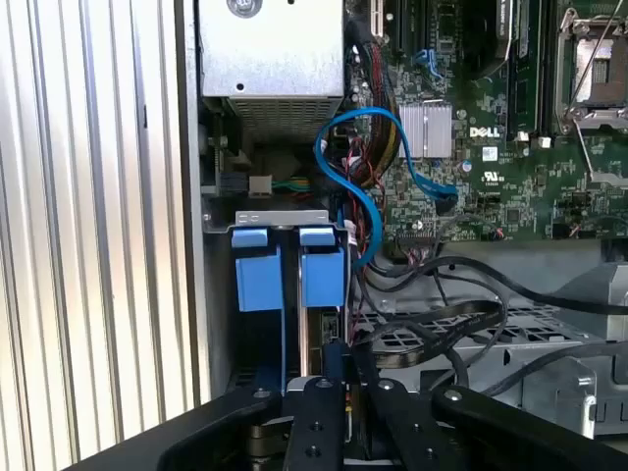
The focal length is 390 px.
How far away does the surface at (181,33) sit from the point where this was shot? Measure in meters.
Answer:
0.168 m
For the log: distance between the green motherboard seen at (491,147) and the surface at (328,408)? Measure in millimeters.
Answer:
301 mm
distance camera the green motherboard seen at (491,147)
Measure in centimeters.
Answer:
32.8 cm
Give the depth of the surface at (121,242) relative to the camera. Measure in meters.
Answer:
0.329 m
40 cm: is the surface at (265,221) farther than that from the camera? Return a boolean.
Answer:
false
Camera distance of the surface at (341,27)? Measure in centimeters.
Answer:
17.1 cm
